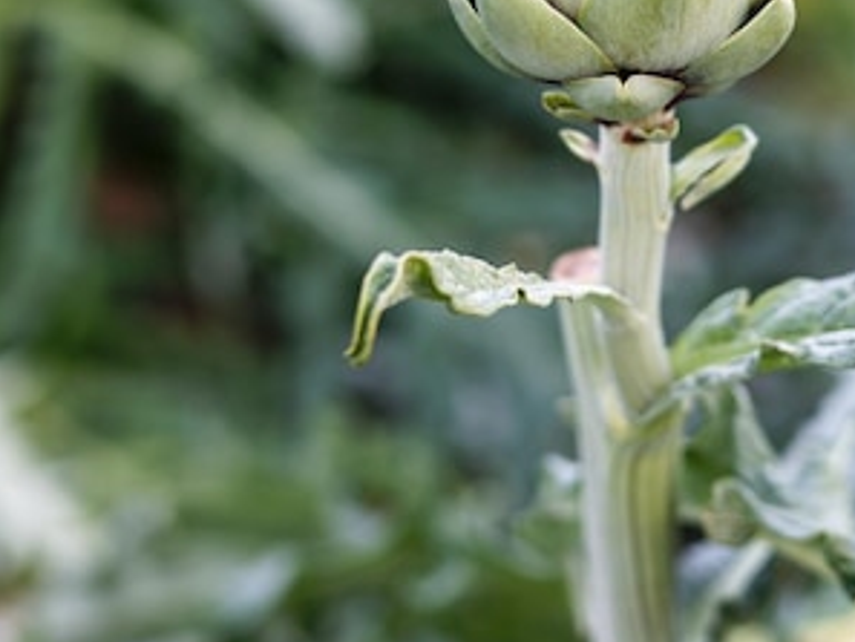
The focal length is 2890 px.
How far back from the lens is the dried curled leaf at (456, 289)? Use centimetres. 73.8 cm
